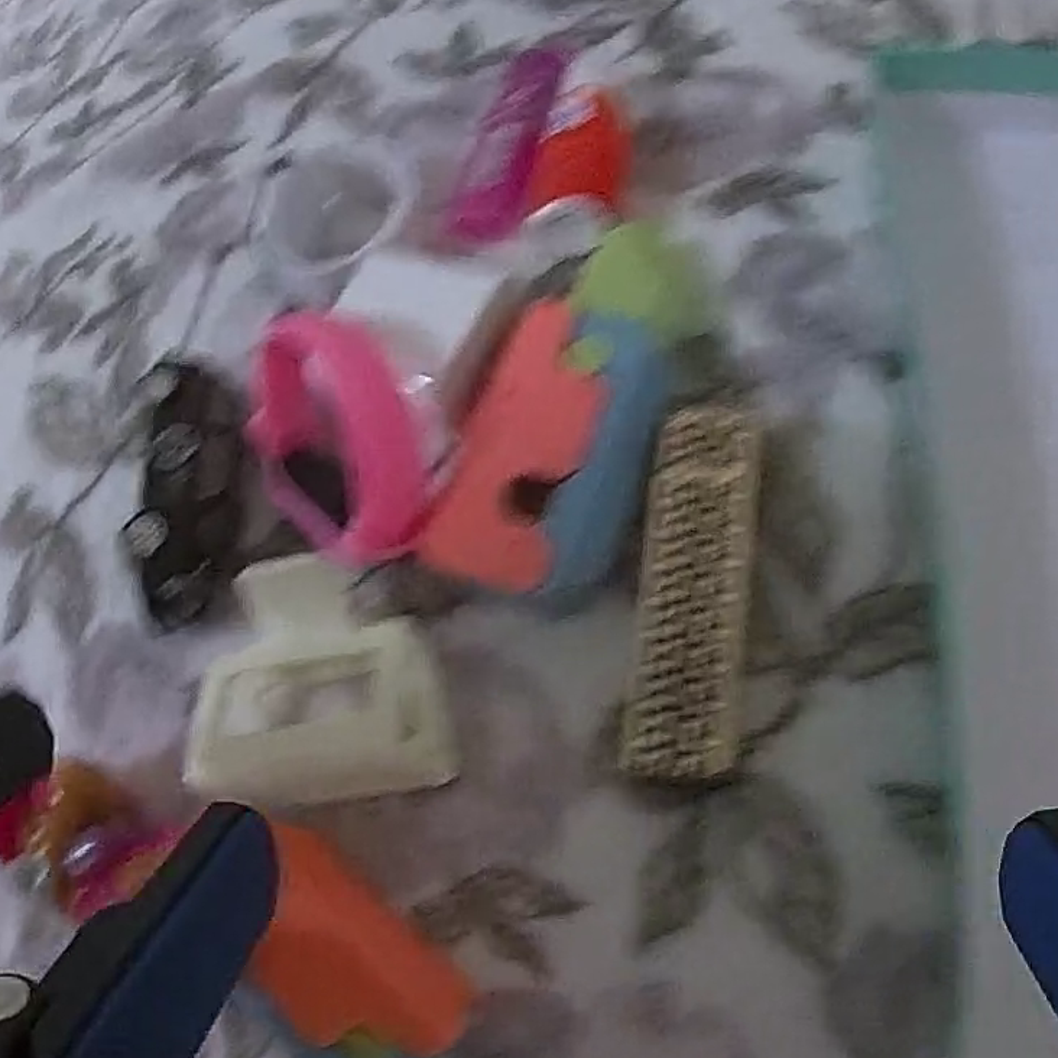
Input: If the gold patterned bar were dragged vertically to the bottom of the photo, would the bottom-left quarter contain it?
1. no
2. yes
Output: 1
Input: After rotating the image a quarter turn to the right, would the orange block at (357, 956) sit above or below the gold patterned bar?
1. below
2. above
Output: 2
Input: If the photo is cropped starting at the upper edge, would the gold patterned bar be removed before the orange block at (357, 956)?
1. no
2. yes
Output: 2
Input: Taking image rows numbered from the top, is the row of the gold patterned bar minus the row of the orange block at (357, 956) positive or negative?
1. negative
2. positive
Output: 1
